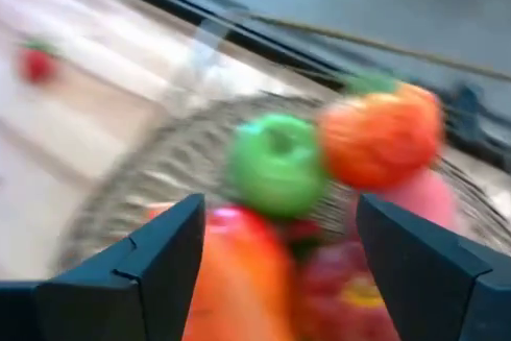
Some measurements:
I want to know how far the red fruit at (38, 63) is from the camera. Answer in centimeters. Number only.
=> 34.7
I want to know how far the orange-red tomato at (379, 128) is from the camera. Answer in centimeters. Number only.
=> 20.4
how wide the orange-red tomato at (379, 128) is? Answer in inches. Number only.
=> 2.9
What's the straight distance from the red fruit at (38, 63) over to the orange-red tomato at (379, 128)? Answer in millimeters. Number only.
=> 341
